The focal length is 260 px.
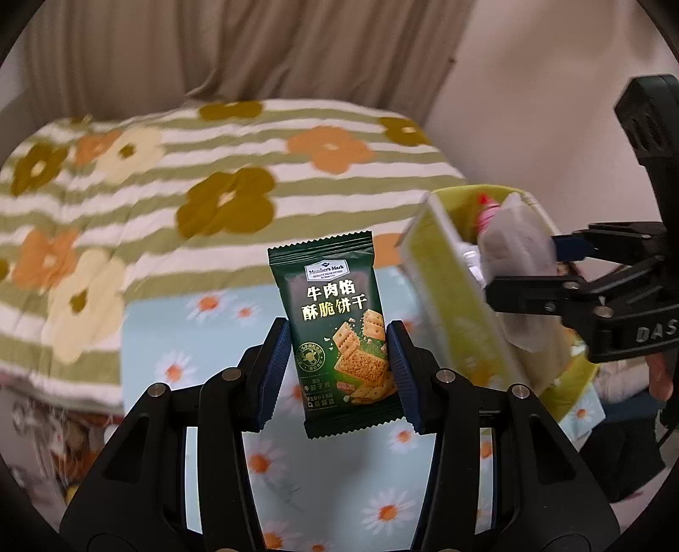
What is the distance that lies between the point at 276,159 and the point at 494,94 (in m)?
0.95

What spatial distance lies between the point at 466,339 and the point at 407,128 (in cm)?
106.3

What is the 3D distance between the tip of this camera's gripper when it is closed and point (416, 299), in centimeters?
24.8

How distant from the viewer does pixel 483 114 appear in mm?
899

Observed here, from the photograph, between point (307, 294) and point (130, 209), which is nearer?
point (307, 294)

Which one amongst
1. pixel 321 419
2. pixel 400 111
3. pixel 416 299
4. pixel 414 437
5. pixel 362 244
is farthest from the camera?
pixel 400 111

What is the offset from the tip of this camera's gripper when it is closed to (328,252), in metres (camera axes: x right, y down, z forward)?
(-0.005, -0.038, -0.001)

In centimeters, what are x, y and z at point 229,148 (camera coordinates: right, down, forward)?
(-35.6, -35.8, 73.8)

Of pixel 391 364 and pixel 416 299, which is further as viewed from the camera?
pixel 416 299

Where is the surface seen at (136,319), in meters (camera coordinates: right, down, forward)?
(-0.251, 0.074, 0.246)

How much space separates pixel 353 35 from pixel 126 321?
4.261ft

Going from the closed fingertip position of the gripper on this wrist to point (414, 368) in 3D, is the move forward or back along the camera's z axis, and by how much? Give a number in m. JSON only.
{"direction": "back", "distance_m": 0.048}

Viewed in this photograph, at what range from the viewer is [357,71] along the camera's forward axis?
105.7cm

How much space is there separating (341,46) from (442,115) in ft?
2.02

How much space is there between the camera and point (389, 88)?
1182 millimetres

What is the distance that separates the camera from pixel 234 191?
62.9cm

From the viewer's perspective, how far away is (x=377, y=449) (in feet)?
0.75

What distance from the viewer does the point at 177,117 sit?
0.75 metres

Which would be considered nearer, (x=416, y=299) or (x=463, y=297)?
(x=463, y=297)

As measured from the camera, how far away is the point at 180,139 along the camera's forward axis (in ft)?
2.33

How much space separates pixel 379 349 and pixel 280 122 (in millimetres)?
954

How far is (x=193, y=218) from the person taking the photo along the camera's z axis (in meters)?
0.55

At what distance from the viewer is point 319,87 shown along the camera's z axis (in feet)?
3.55

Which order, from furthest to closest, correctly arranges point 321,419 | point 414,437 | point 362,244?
point 414,437, point 362,244, point 321,419

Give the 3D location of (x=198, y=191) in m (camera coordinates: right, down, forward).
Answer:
(-0.375, -0.183, 0.609)

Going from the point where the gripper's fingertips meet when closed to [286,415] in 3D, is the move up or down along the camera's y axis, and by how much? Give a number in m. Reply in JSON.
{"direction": "down", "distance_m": 0.127}

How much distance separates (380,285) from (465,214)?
16.3cm
